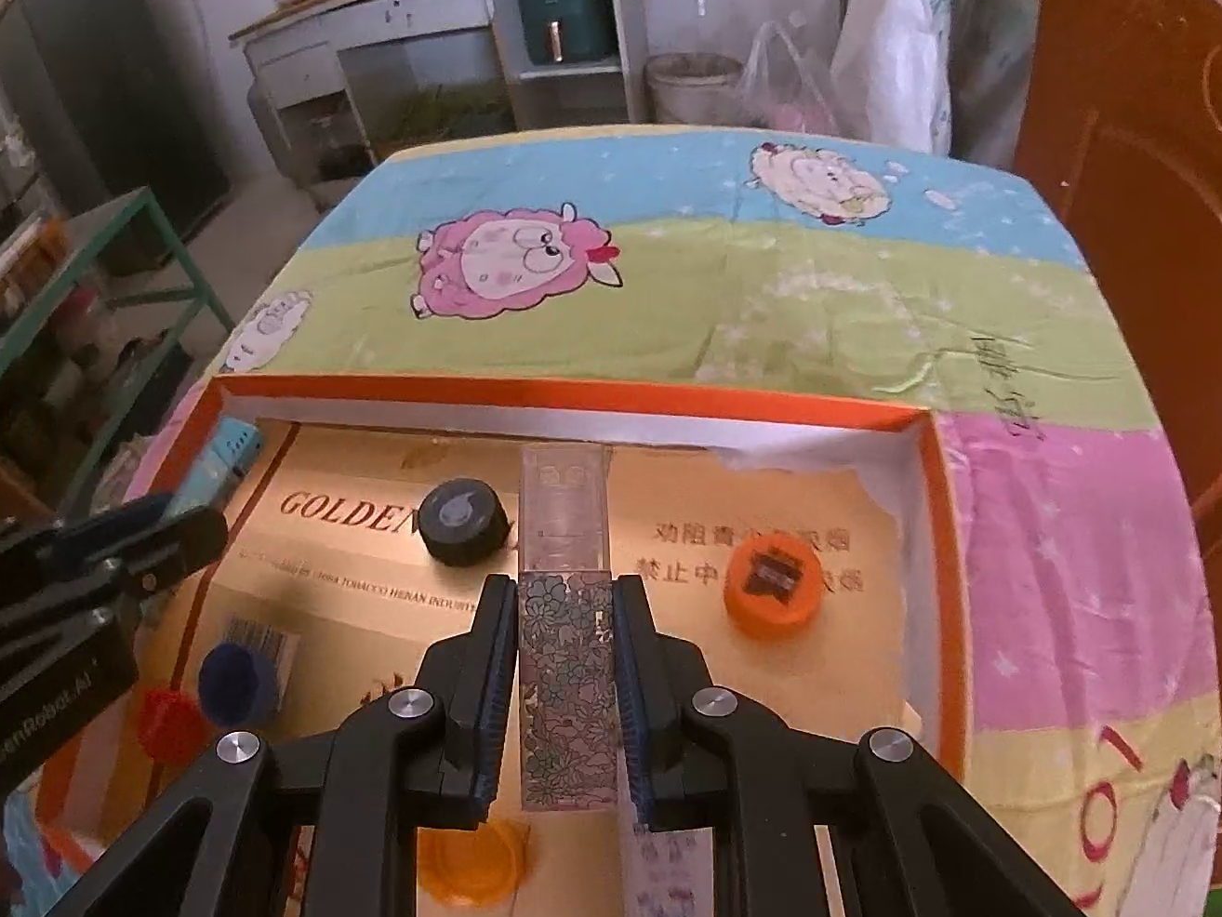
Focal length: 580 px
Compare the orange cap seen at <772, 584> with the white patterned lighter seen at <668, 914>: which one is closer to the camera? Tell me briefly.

The closer one is the white patterned lighter.

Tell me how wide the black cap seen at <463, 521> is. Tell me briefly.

Close to 29 millimeters.

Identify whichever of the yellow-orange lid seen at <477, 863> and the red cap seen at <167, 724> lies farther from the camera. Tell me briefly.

The red cap is the more distant one.

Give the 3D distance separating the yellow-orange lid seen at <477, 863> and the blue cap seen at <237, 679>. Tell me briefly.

101 millimeters

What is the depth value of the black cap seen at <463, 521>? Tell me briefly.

Depth: 187 millimeters.

